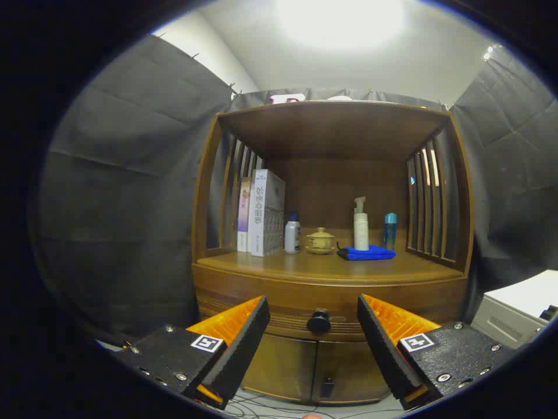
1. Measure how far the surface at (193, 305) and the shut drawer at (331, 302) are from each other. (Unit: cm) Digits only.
92.1
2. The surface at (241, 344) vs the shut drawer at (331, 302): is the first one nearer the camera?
yes
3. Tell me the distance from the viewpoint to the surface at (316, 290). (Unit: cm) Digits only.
27.9
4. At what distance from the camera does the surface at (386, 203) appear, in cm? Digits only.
57.8
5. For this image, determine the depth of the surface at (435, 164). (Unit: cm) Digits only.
36.1
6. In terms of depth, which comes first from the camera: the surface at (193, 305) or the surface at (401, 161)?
surface at (401, 161)
